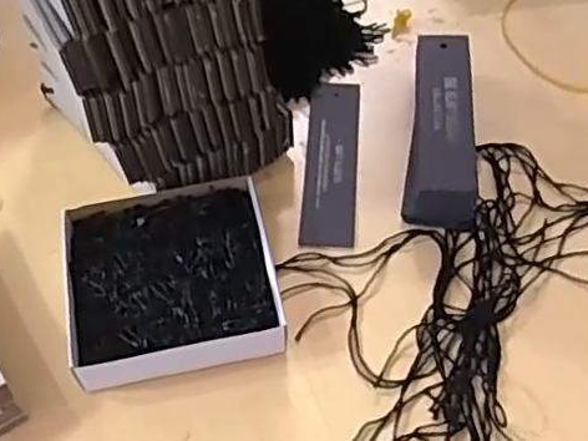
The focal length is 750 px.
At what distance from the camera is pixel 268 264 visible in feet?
1.246

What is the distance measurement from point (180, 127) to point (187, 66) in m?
0.041

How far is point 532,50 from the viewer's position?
1.668ft

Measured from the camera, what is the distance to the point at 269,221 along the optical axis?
1.396 ft

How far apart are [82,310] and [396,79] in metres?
0.254

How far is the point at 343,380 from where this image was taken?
1.212 feet

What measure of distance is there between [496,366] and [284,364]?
0.105 metres

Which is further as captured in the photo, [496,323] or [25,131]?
[25,131]

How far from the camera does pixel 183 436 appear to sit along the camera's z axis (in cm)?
35.6

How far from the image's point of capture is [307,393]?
36.6cm

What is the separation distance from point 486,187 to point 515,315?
0.275 ft

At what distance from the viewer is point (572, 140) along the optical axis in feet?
1.526

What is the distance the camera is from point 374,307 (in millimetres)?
393

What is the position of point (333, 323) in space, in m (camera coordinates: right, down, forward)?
(0.020, 0.053, 0.388)

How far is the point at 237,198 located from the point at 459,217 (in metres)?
0.122

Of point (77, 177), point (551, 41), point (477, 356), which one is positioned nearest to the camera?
point (477, 356)

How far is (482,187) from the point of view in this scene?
43.8 cm

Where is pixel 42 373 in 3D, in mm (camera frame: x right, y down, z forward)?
(-126, 77, 372)

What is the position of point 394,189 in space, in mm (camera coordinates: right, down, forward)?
(59, -18, 439)

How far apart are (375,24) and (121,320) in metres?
0.280

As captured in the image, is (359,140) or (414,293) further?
(359,140)

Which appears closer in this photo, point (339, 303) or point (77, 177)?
point (339, 303)

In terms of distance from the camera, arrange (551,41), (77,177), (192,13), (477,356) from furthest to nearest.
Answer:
(551,41) > (77,177) > (477,356) > (192,13)
